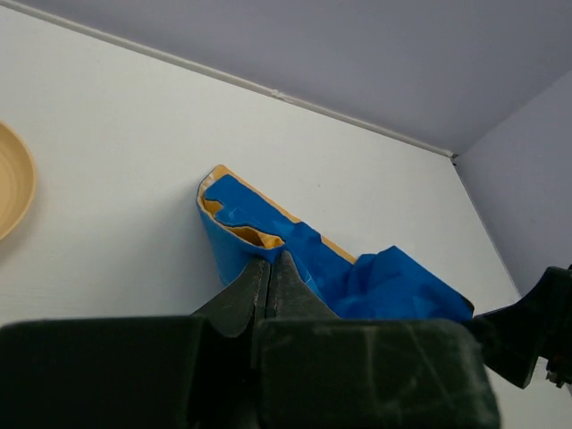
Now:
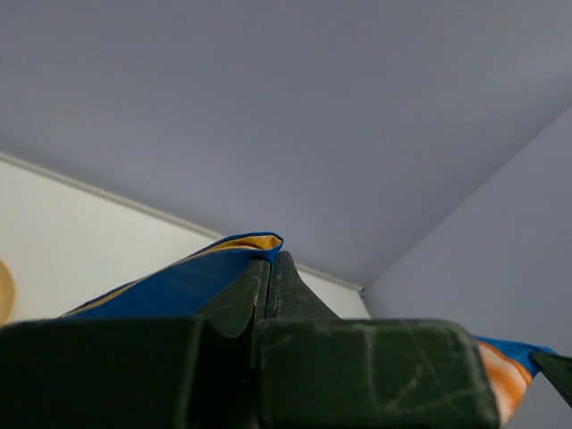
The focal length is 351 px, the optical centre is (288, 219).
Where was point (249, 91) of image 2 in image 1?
out of view
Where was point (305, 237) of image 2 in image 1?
[387, 91]
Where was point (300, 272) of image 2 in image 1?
[380, 136]
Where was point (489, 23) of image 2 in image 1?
out of view
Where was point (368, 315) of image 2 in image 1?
[461, 187]
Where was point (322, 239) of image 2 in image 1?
[408, 92]
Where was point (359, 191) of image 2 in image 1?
[469, 16]
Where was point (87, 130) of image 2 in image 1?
out of view
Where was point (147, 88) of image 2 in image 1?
out of view
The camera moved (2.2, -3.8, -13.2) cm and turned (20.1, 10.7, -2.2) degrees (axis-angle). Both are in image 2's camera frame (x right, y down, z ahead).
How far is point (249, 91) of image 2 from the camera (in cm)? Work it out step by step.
In image 1: out of view, so can't triangulate
Depth by eye ≈ 65.0 cm
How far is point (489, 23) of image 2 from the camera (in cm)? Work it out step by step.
In image 1: out of view, so can't triangulate
Depth by eye ≈ 67.4 cm
